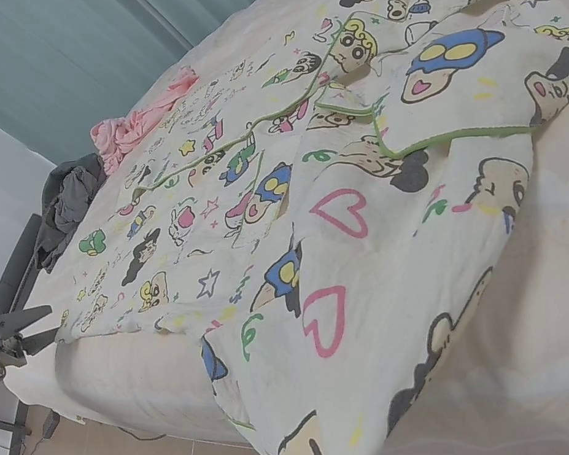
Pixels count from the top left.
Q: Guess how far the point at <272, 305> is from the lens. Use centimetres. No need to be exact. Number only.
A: 14
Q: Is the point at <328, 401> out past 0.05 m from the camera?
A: yes
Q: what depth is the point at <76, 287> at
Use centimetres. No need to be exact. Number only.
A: 50
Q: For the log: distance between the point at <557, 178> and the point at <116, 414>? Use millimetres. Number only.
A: 467
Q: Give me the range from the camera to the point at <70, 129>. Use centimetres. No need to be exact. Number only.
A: 217
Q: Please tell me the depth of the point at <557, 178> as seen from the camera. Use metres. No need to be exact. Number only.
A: 0.11
